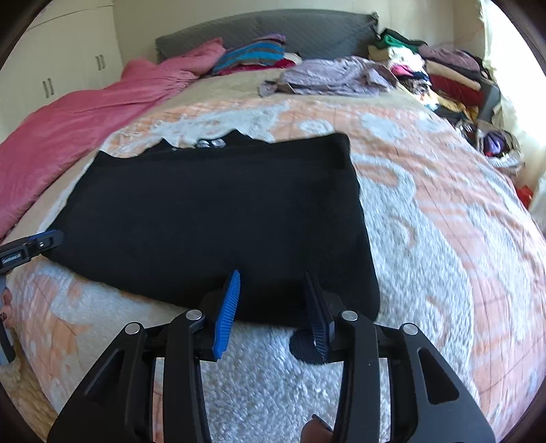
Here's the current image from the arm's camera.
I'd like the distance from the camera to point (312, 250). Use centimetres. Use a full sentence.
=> Point (312, 250) has a depth from the camera of 13.8cm.
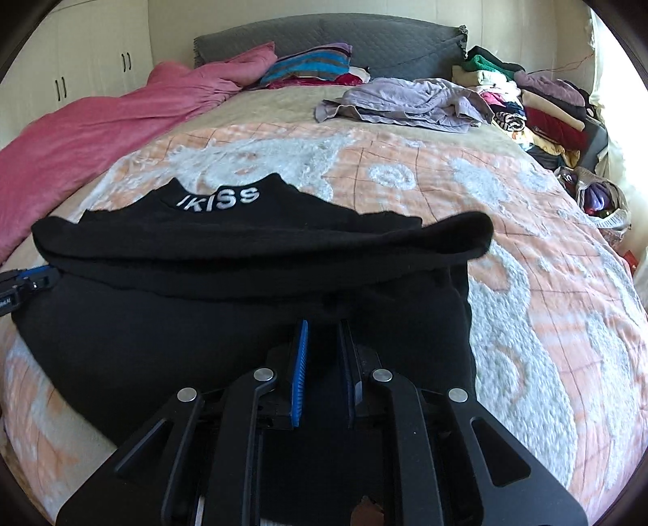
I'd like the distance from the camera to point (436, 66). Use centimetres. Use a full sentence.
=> Point (436, 66) has a depth from the camera of 117.7cm.
